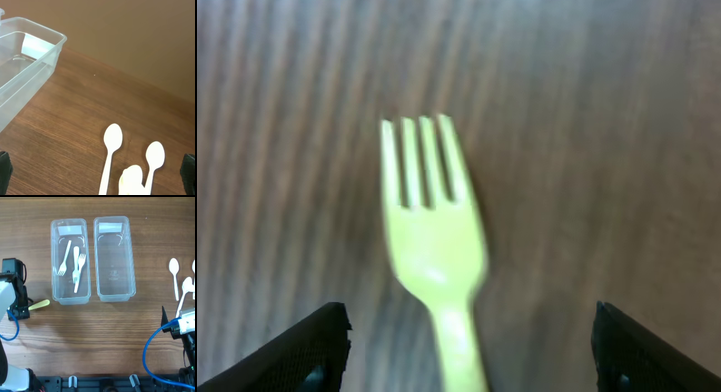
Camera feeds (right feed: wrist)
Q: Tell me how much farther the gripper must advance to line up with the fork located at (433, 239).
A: Roughly 1.2 cm
